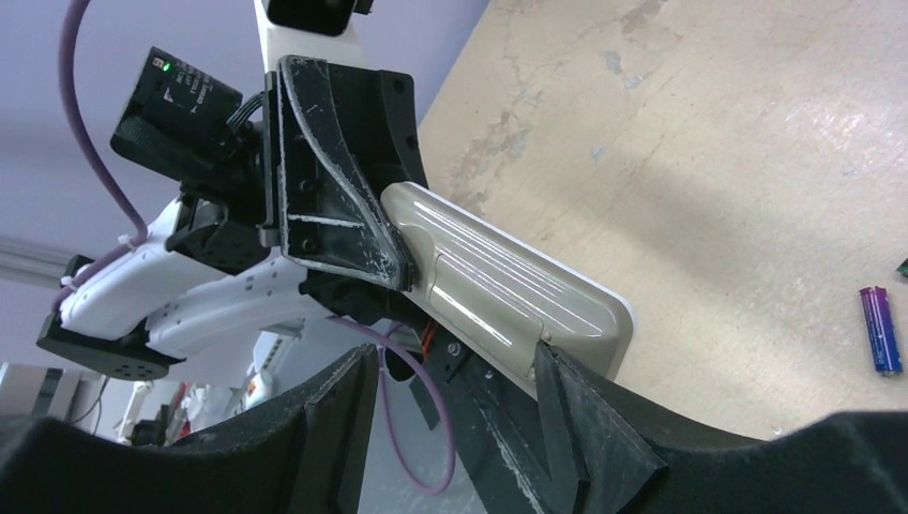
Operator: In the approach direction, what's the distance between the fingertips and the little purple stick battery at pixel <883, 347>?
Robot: 4.3 centimeters
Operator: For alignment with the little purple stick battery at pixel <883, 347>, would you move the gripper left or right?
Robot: right
